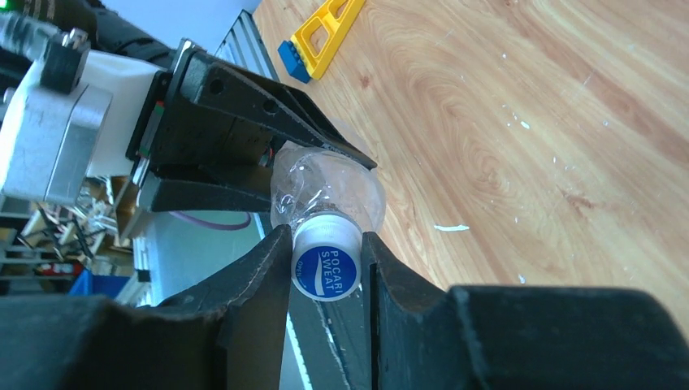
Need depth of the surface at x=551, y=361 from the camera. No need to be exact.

approximately 29mm

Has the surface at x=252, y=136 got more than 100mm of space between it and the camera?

yes

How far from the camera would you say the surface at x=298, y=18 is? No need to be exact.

approximately 541mm

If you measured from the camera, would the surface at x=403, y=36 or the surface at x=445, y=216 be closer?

the surface at x=445, y=216

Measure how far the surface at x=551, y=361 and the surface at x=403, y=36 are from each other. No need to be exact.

approximately 414mm

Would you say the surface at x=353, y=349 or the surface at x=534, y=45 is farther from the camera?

the surface at x=353, y=349

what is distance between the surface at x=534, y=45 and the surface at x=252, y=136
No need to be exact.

approximately 247mm

